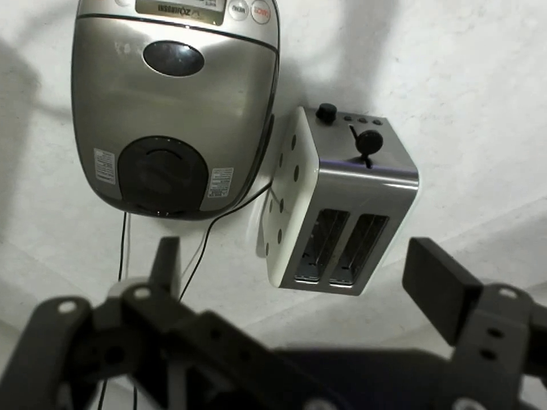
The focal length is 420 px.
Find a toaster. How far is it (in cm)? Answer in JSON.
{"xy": [347, 196], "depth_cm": 52.2}
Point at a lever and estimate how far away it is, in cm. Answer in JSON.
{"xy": [368, 142], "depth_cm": 51.1}
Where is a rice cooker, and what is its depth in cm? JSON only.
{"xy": [174, 113], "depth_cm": 43.0}
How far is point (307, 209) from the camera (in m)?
0.53
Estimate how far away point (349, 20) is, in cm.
56.6
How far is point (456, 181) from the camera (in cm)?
73.3
